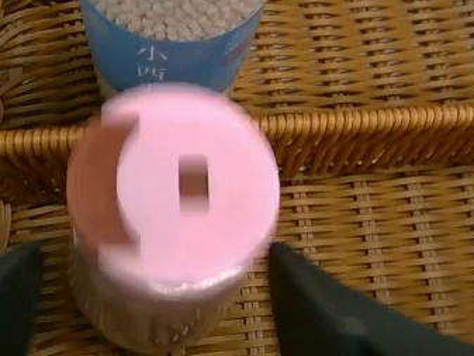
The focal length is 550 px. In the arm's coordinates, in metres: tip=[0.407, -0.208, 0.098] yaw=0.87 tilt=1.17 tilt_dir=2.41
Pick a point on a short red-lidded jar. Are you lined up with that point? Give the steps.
Short red-lidded jar: pixel (172, 173)
Spot straight below the gripper: (152, 256)
Error right in the picture ~ 0.003 m
Error up in the picture ~ 0.012 m
Picture right, in the arm's axes = (cos(yaw), sin(yaw)) = (cos(0.87), sin(0.87)) = (0.645, 0.764)
Picture up, in the arm's axes = (-sin(yaw), cos(yaw)) = (-0.764, 0.645)
Move = error right * picture right + error up * picture up = 0.003 * (0.645, 0.764) + 0.012 * (-0.764, 0.645) = (-0.007, 0.010) m
New position = tip + move = (0.407, -0.208) + (-0.007, 0.010) = (0.400, -0.198) m
Length of the move = sqrt((-0.007)**2 + 0.010**2) = 0.012 m
Lined up (within 0.02 m)? 0.012 < 0.02, so yes
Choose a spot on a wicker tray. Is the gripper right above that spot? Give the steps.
Wicker tray: pixel (435, 82)
Spot straight below the gripper: (152, 256)
Error right in the picture ~ 0.131 m
Error up in the picture ~ 0.092 m
Picture right, in the arm's axes = (cos(yaw), sin(yaw)) = (cos(0.87), sin(0.87)) = (0.645, 0.764)
Picture up, in the arm's axes = (-sin(yaw), cos(yaw)) = (-0.764, 0.645)
Move = error right * picture right + error up * picture up = 0.131 * (0.645, 0.764) + 0.092 * (-0.764, 0.645) = (0.014, 0.159) m
New position = tip + move = (0.407, -0.208) + (0.014, 0.159) = (0.421, -0.049) m
Length of the move = sqrt(0.014**2 + 0.159**2) = 0.160 m
Lined up (within 0.02 m)? 0.160 >= 0.02, so no
